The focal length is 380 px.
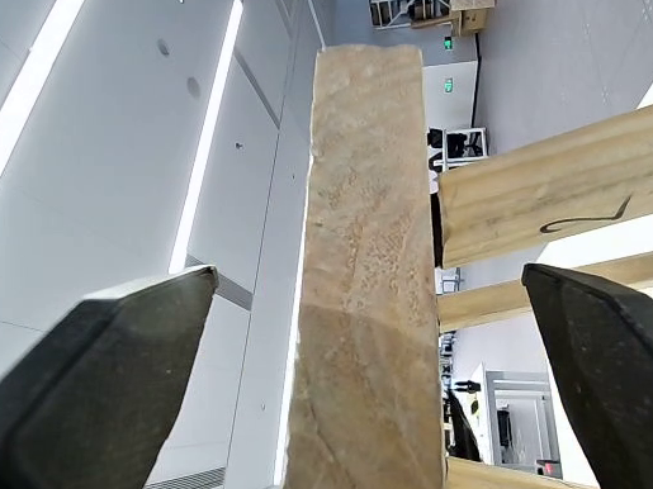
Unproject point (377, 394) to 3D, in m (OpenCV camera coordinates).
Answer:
(0.011, 0.032, 0.080)

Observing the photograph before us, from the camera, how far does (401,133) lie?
0.106 m

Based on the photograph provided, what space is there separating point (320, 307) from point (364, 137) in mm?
49

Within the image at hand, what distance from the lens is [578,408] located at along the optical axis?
71 mm

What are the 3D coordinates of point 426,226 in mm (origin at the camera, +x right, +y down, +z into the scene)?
(25, -5, 95)

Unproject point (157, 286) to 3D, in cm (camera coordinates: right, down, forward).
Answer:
(-3.3, 0.8, 7.9)

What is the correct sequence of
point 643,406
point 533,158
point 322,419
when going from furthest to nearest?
point 533,158 > point 322,419 > point 643,406

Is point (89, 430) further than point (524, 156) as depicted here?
No

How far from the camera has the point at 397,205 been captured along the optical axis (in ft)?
0.321

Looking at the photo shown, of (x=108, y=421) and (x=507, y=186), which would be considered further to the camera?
(x=507, y=186)

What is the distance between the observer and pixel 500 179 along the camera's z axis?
0.377 feet

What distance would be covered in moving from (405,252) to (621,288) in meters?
0.044

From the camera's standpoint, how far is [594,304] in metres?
0.067

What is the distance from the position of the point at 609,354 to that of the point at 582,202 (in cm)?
6.0

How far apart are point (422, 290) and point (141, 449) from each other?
0.063m

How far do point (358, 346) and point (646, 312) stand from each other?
0.177ft

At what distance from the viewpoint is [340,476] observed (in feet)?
0.246

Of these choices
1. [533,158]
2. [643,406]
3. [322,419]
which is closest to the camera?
[643,406]

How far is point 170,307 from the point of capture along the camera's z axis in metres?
0.083

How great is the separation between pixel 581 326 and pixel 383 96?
0.078 m

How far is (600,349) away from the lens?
0.213 ft

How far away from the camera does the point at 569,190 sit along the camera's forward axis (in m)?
0.107

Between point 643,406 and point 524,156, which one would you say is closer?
point 643,406
